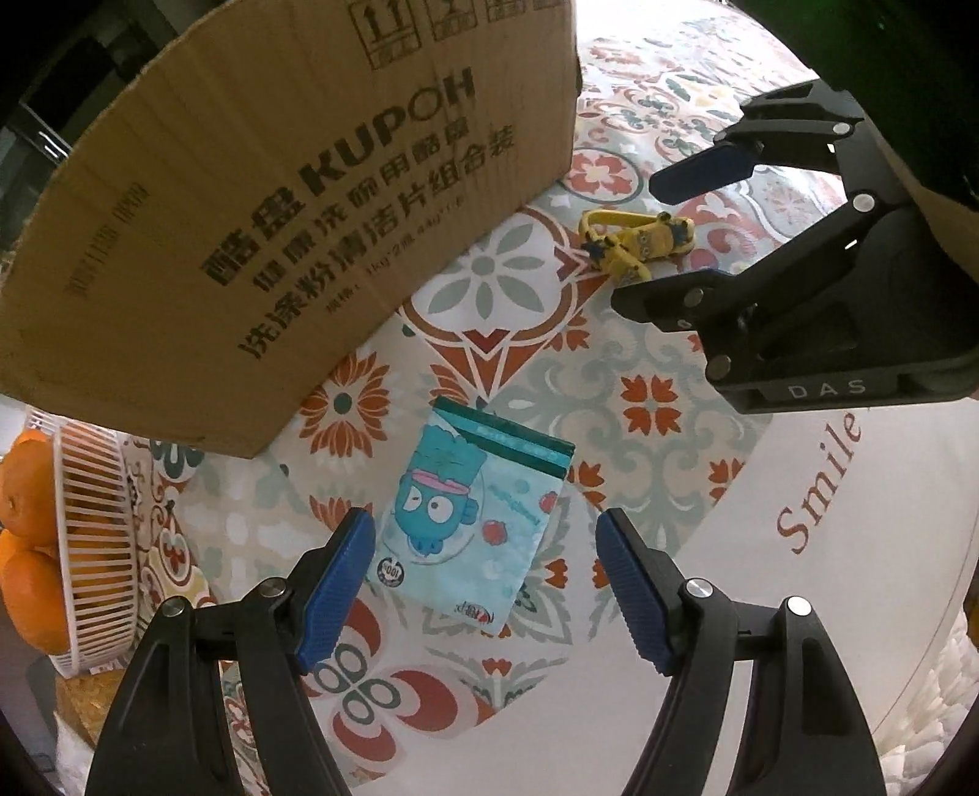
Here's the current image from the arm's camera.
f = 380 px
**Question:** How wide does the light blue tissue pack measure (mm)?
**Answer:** 52 mm

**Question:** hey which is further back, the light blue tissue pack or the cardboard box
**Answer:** the light blue tissue pack

